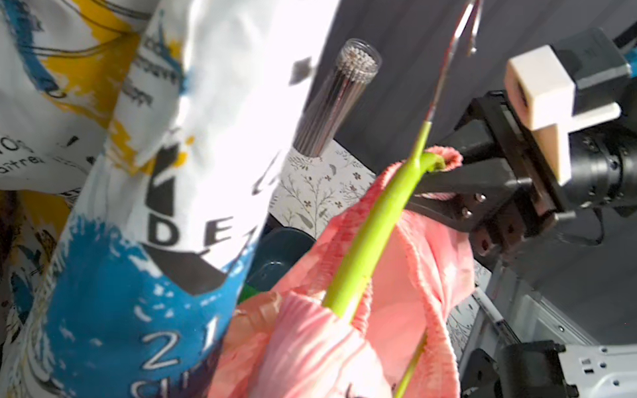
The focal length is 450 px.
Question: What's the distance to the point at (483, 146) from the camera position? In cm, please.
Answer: About 33.1 centimetres.

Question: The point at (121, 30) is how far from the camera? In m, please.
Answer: About 0.108 metres.

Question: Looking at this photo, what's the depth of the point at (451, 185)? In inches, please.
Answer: About 12.6 inches.

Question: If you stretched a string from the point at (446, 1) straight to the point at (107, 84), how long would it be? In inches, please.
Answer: About 28.0 inches.

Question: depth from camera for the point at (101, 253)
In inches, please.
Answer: About 4.4 inches.

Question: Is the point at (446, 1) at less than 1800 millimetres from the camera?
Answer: Yep.

